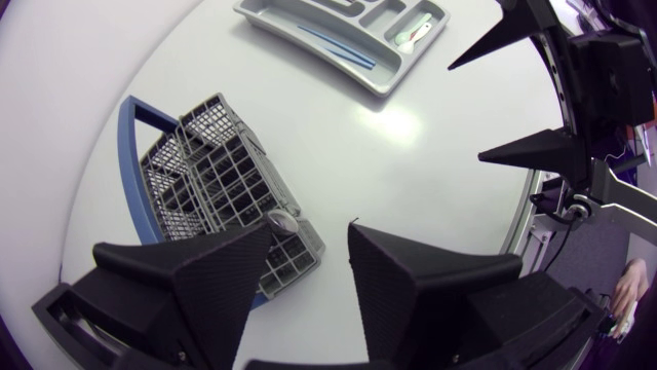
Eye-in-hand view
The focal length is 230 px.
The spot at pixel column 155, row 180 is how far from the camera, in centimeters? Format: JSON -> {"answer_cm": 23.5}
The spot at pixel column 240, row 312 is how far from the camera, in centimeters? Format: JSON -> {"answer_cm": 7.2}
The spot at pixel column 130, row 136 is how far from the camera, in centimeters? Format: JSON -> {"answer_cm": 14.0}
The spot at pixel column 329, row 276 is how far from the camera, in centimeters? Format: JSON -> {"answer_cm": 29.8}
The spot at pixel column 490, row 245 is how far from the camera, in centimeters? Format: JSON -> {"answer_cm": 27.8}
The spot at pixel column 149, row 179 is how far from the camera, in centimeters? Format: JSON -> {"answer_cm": 23.4}
